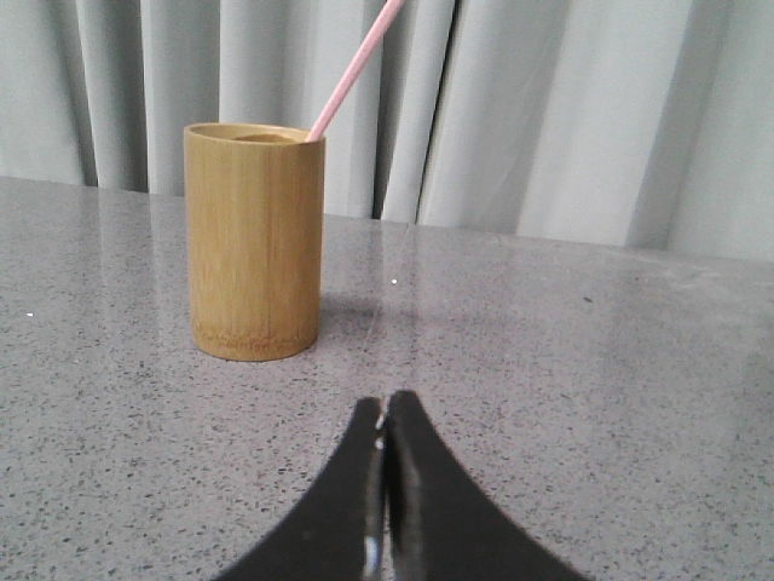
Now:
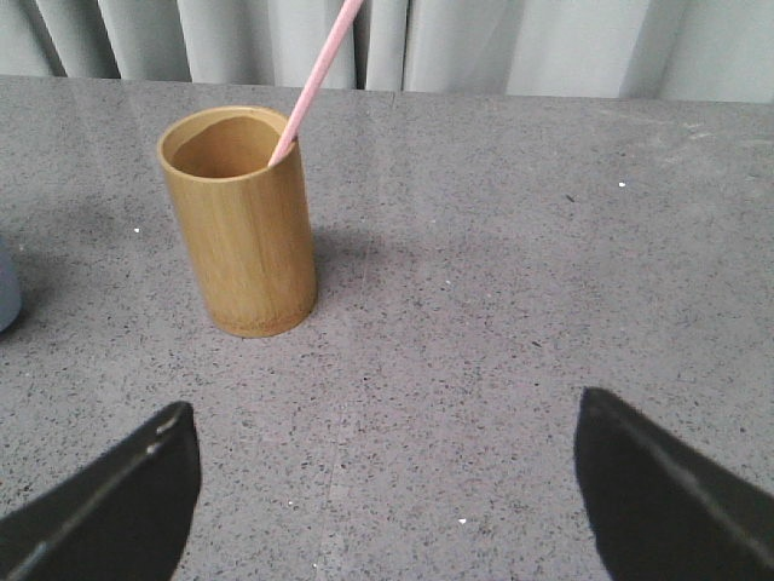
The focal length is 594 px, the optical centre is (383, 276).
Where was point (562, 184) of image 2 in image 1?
[578, 290]
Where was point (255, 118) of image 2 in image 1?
[284, 131]
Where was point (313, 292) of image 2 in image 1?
[315, 323]
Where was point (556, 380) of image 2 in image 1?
[593, 427]
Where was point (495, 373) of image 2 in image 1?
[519, 414]
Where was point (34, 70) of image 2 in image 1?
[69, 180]
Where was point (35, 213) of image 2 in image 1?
[32, 258]
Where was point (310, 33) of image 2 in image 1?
[334, 166]
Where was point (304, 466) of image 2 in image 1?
[281, 472]
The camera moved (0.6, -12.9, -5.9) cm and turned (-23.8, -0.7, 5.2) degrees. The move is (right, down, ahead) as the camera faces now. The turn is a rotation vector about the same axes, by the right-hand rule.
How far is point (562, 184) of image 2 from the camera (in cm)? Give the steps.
In image 1: (578, 290)
Lens distortion: small
With the camera's turn undone = (578, 290) rotated by (23.8, 0.7, -5.2) degrees = (592, 10)
Shift in y = 10 - 184 = -174 px
Pixels from centre = 10 - 276 = -266 px
Depth = (focal length * move down - pixels from centre * move ahead) / shift = (594 * (-12.9) - (-266) * (-5.9)) / (-174) = (-7662.6 - 1569.4) / (-174) = -9232 / (-174) = 53.1 cm
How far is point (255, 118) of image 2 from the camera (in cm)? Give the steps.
In image 1: (284, 131)
Lens distortion: small
With the camera's turn undone = (284, 131) rotated by (23.8, 0.7, -5.2) degrees = (242, -166)
Shift in y = -166 - 118 = -284 px
Pixels from centre = -166 - 276 = -442 px
Depth = (focal length * move down - pixels from centre * move ahead) / shift = (594 * (-12.9) - (-442) * (-5.9)) / (-284) = (-7662.6 - 2607.8) / (-284) = -10270.4 / (-284) = 36.2 cm
